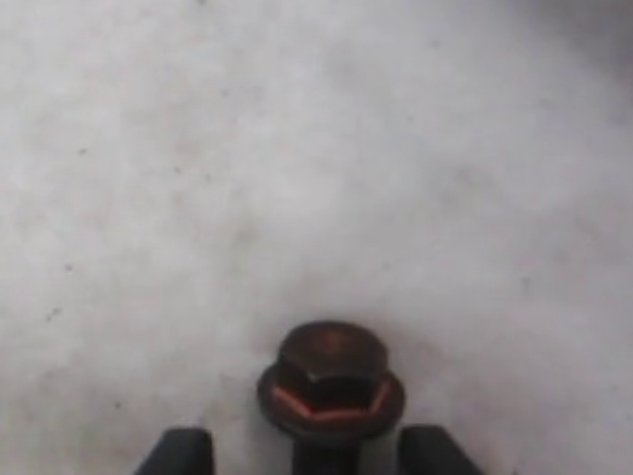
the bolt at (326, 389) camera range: 4.8 inches
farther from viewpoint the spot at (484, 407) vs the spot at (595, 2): the spot at (484, 407)
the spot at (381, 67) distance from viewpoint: 4.8 inches
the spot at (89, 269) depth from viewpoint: 5.2 inches
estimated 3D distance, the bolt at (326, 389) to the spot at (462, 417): 1.1 inches
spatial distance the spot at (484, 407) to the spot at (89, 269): 2.5 inches
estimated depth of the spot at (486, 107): 4.9 inches
